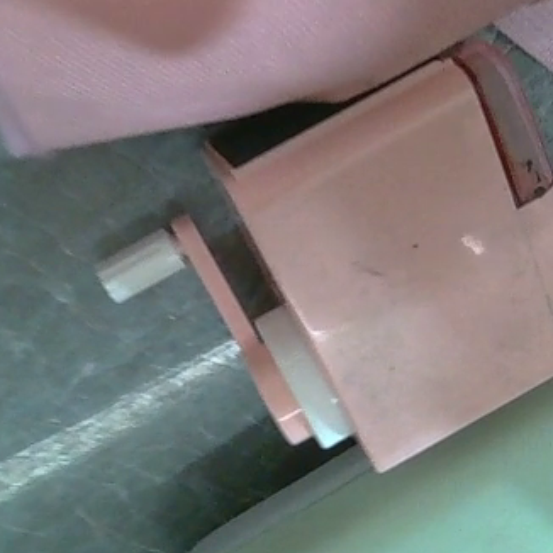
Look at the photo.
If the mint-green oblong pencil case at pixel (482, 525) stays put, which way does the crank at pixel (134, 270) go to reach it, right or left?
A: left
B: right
B
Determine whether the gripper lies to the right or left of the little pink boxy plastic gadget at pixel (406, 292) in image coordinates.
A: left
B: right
A
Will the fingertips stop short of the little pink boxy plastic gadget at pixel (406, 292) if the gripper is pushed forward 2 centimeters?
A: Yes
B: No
A
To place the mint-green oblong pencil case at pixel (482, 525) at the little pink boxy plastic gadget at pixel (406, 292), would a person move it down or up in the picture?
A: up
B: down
A
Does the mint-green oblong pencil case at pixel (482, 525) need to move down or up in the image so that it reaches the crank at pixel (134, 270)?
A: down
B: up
B
